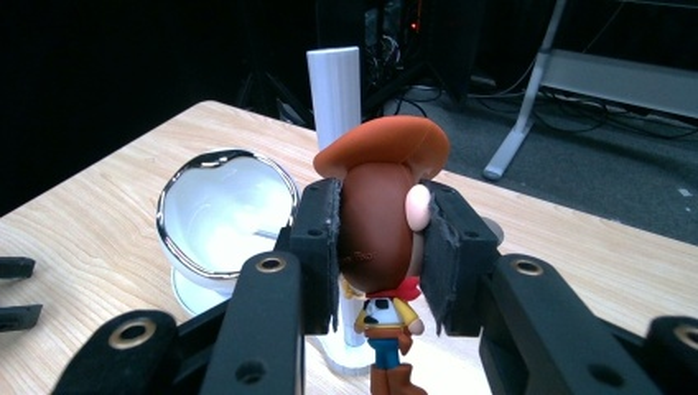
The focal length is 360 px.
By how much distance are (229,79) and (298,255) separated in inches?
63.51

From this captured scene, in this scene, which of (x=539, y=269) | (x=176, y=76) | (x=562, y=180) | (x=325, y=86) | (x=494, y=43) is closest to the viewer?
(x=539, y=269)

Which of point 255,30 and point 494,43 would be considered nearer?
point 255,30

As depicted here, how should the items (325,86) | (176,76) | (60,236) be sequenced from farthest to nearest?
(176,76) > (60,236) > (325,86)

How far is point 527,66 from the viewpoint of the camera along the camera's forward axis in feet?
5.859

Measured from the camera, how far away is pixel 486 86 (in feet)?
6.435

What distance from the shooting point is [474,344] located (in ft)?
1.016

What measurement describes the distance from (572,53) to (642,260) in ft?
4.161

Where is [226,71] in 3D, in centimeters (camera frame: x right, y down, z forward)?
(-51.2, -52.7, 149.7)

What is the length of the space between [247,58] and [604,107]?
5.538 feet

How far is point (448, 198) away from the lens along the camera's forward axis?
0.091 metres

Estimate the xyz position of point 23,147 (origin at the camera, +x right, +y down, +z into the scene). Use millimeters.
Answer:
(-912, -140, 999)

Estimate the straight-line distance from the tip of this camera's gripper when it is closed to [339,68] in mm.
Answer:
61

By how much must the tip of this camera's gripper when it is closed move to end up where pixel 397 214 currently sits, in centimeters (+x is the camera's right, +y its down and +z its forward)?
(0.4, -0.2, -1.7)

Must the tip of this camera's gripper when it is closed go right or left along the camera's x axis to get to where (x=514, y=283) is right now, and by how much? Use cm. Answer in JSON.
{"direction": "right", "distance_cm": 2.1}

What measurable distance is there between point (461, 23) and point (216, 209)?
138.5 cm

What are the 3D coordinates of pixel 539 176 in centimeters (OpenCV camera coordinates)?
(76.8, -8.1, 143.4)

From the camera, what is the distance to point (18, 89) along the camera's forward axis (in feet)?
3.118

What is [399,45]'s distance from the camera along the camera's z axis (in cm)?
182.0

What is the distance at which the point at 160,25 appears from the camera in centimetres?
120.4

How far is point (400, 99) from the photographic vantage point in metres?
1.876

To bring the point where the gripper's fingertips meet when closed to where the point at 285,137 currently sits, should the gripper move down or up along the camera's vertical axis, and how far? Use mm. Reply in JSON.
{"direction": "up", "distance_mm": 101}

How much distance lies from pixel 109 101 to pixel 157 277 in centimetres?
102.8

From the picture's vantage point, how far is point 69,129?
42.44 inches

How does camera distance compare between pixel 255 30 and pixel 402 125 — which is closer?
pixel 402 125

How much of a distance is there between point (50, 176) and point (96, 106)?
0.836 feet
